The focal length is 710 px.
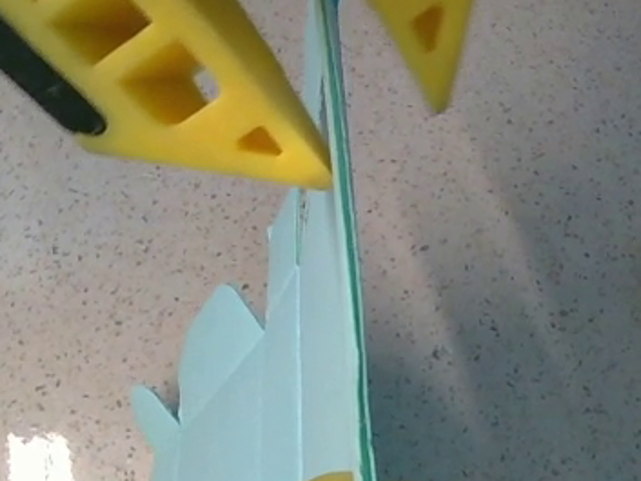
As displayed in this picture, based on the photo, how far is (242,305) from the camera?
39.3 cm

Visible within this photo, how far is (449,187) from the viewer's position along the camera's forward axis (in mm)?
427

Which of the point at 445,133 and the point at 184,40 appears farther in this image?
the point at 445,133

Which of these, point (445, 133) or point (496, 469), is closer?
point (496, 469)

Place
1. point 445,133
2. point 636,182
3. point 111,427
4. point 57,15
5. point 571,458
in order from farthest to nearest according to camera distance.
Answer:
point 445,133, point 636,182, point 111,427, point 571,458, point 57,15

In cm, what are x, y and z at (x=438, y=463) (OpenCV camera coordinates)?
(5.9, 11.2, 35.0)

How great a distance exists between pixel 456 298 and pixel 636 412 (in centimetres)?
11.0

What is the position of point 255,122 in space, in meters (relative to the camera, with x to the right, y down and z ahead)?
(-0.009, -0.017, 0.105)

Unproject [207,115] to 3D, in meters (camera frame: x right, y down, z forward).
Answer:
(-0.016, -0.018, 0.104)

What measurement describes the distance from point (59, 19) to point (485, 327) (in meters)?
0.32

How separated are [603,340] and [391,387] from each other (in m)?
0.12

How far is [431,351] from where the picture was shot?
1.244 ft

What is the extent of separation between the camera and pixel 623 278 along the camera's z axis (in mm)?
385

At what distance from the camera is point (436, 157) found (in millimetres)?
439

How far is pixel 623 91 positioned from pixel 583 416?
0.711ft

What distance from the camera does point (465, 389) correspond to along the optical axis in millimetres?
367

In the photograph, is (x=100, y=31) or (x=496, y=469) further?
(x=496, y=469)

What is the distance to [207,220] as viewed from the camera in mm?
437

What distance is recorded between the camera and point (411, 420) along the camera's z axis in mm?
362

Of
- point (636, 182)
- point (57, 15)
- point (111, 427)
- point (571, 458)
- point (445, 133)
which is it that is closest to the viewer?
point (57, 15)

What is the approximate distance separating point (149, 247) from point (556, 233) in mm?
240

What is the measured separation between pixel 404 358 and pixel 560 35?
0.832ft

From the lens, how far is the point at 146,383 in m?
0.39
